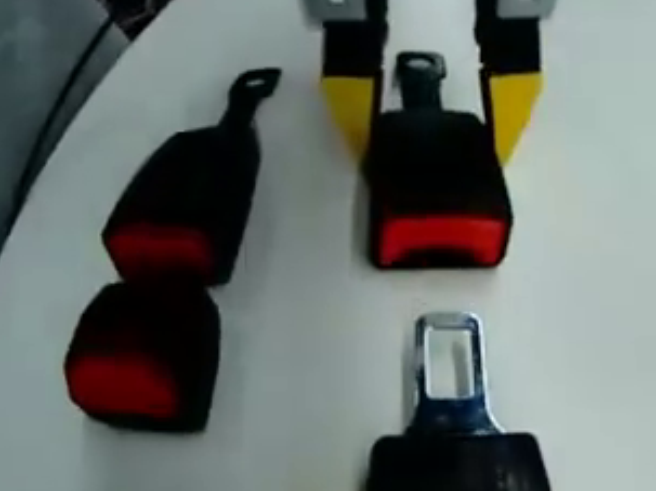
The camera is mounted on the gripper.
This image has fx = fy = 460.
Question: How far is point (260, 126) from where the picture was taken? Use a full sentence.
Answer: In camera coordinates, point (260, 126) has a depth of 23.9 cm.

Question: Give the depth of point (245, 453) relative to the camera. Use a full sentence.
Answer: Seen from the camera, point (245, 453) lies at a depth of 13.7 cm.

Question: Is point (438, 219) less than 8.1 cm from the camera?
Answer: No

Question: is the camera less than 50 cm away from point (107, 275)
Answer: Yes

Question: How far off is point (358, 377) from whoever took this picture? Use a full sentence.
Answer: The range from the camera to point (358, 377) is 14.8 cm.

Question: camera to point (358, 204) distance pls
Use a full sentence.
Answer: Measured from the camera, point (358, 204) is 19.5 cm away.

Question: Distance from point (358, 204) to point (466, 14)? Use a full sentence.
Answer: The Euclidean distance from point (466, 14) to point (358, 204) measures 22.1 cm.

